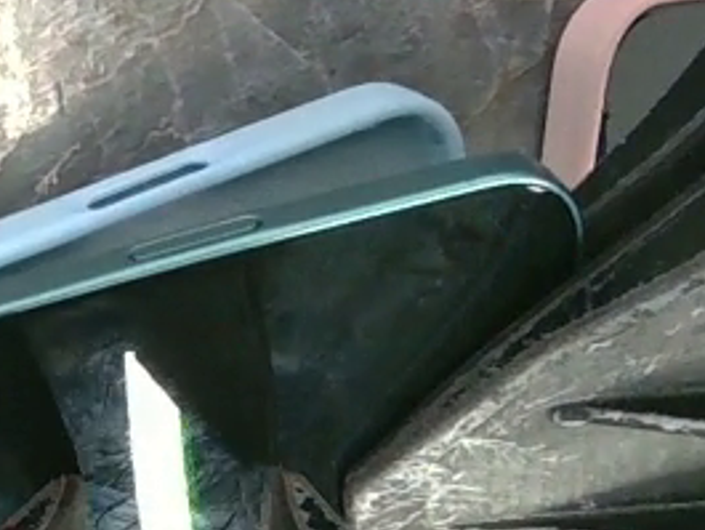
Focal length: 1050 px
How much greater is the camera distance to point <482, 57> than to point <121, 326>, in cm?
5.8
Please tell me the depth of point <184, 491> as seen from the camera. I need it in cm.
15.6
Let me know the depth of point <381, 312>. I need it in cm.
15.2
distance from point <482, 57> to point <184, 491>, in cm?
9.5
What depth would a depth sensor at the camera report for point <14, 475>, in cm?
14.2
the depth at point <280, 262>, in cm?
14.3
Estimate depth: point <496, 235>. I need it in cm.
15.3
